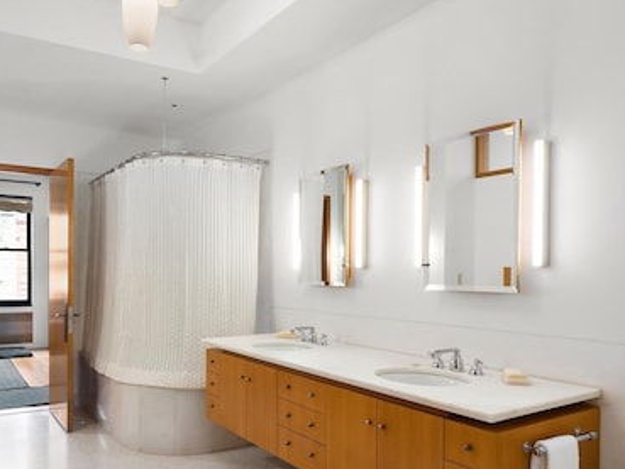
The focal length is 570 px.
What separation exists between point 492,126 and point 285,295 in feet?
6.54

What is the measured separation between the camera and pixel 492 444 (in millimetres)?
1909

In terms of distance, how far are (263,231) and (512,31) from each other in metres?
2.33

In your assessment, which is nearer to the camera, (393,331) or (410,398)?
(410,398)

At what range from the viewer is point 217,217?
4.01 metres

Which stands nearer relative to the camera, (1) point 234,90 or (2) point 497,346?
(2) point 497,346

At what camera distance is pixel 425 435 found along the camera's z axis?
7.06 ft

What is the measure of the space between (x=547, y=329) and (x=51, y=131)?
4.50m

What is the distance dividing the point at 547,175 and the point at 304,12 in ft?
4.90

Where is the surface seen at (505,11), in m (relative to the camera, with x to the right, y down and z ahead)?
(0.86, -1.01, 2.63)

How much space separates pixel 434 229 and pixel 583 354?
2.93 feet

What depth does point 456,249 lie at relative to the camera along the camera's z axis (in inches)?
110

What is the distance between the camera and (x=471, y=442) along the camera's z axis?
6.48 ft

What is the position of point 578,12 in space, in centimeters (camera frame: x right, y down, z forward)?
(106, -89, 238)

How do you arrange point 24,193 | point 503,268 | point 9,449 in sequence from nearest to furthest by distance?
point 503,268 < point 9,449 < point 24,193

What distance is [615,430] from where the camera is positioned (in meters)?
2.22

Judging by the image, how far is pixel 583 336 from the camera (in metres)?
2.33

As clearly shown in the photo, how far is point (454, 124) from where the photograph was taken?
9.42ft

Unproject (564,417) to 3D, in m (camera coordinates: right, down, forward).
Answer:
(0.90, 0.66, 2.12)

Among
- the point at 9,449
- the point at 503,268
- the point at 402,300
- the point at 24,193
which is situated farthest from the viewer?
the point at 24,193

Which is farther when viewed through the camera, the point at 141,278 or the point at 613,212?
the point at 141,278

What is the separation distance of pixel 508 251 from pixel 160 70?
8.49ft

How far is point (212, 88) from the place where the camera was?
4244mm
